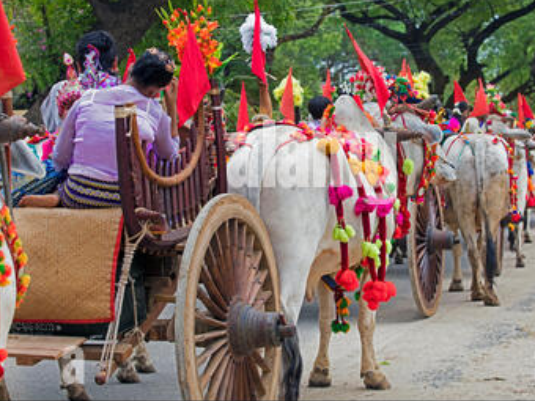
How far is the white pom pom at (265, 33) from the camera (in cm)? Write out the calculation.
Opposite edges: (250, 13), (250, 54)
Physical size ≈ 28.0 cm
Size in the image = 54 − 13 = 41 px
Focal length ≈ 850 px
Depth = focal length × physical size / size in the image = 850 × 28.0 / 41 = 580.5 cm
